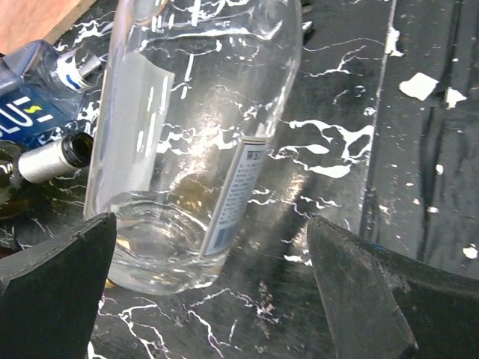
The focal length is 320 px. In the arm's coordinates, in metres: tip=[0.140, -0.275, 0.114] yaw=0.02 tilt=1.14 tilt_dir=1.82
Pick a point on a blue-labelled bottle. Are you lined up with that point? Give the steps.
Blue-labelled bottle: pixel (17, 99)
Where the gripper would land, going straight down: (271, 232)
Error right in the image ≈ -0.204 m
Error up in the image ≈ 0.116 m
Image right, in the arm's axes = (cos(yaw), sin(yaw)) = (cos(0.02), sin(0.02)) = (1.000, 0.020)
Image up, in the arm's axes = (-sin(yaw), cos(yaw)) = (-0.020, 1.000)
Move = error right × image right + error up × image up = -0.204 × (1.000, 0.020) + 0.116 × (-0.020, 1.000) = (-0.206, 0.112) m
Goal = tip + move = (0.140, -0.275) + (-0.206, 0.112) = (-0.066, -0.163) m
Length of the move = √((-0.206)² + 0.112²) = 0.234 m
Lined up (within 0.02 m)? 0.234 ≥ 0.02, so no
